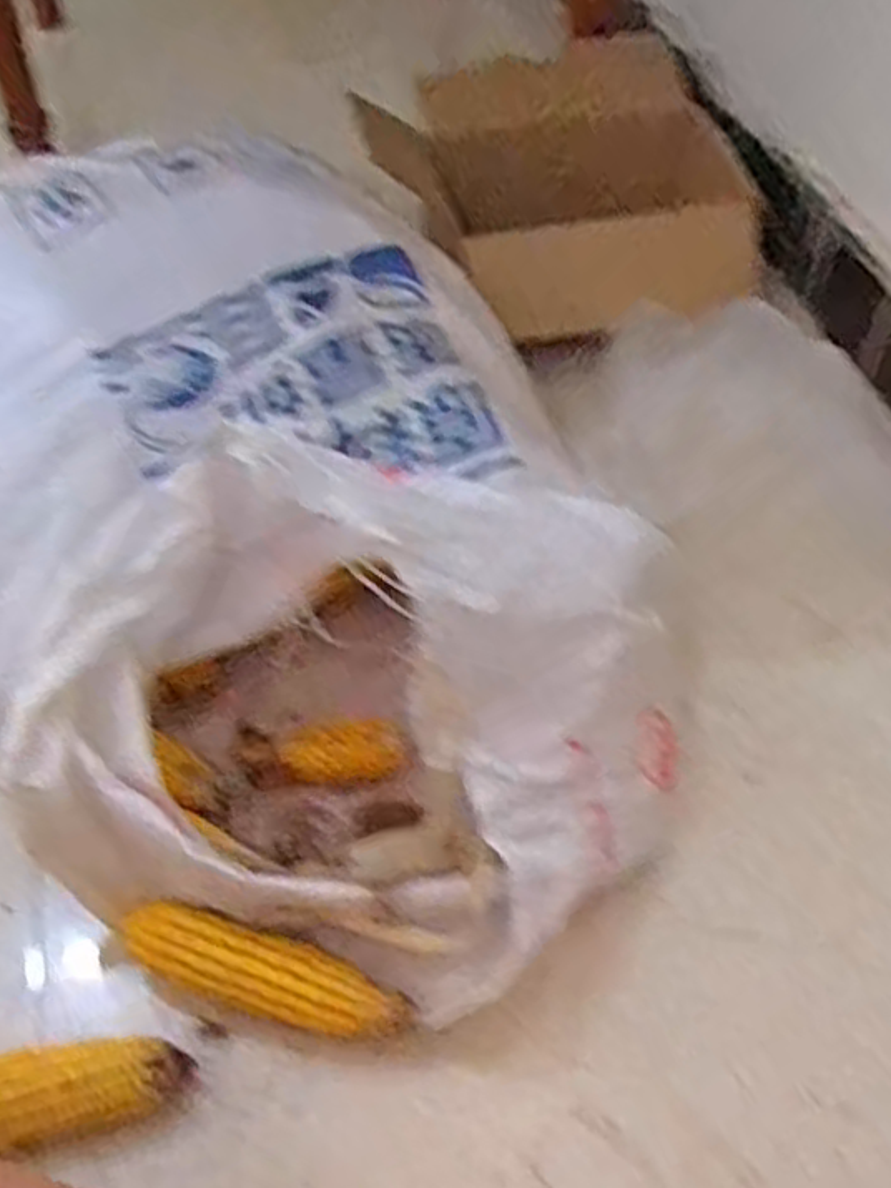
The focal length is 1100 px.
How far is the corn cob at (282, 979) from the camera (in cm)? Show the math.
Endpoints: (115, 929), (412, 1022)
True size: about 19.2 cm
Apparent size = sqrt((412 - 115)^2 + (1022 - 929)^2) = 311 px
Depth = focal length * true size / apparent size = 1100 * 19.2 / 311 = 67.9 cm
